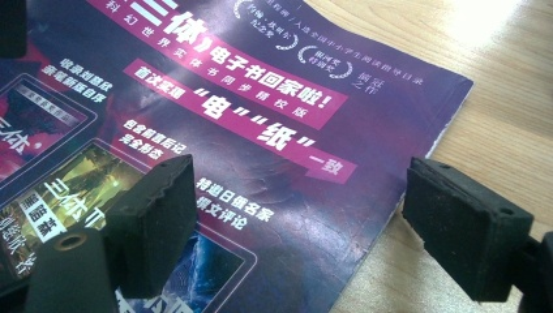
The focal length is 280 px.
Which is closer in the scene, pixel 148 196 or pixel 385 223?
pixel 148 196

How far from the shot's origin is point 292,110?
12.4 centimetres

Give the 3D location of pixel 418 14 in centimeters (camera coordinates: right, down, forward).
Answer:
(8.6, -8.5, 17.0)

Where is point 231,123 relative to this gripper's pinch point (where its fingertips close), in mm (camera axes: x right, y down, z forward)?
(-28, -21, 10)

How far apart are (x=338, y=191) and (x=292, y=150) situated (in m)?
0.024

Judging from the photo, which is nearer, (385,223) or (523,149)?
(385,223)

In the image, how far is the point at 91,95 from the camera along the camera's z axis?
5.20 inches

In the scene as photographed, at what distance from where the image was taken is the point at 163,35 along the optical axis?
149mm

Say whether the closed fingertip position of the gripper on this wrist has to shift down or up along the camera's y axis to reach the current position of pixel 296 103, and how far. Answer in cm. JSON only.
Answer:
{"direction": "up", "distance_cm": 3.0}

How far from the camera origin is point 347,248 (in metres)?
0.093

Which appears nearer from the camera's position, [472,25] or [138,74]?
[138,74]

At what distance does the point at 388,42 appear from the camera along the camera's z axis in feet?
0.519

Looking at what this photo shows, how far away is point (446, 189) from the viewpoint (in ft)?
0.234

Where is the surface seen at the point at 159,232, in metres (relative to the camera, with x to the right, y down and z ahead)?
(-0.027, 0.018, 0.065)

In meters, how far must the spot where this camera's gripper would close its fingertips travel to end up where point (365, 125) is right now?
0.035

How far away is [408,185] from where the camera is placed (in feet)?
0.293

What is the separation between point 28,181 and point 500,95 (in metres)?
0.209

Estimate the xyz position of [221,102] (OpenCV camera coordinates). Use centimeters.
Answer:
(-2.5, -2.4, 12.8)

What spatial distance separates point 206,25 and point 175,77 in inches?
1.50

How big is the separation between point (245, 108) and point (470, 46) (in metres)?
0.129

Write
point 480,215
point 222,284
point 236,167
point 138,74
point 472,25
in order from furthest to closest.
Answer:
1. point 472,25
2. point 138,74
3. point 236,167
4. point 222,284
5. point 480,215

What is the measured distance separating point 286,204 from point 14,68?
151 millimetres

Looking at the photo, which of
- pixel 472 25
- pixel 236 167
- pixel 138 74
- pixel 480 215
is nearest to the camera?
pixel 480 215

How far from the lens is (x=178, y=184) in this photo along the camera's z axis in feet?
0.248

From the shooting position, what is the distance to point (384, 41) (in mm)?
159

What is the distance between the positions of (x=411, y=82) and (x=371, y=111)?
2.7 centimetres

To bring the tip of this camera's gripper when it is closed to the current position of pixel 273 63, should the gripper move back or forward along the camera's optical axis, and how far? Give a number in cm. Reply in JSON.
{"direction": "forward", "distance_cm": 2.7}
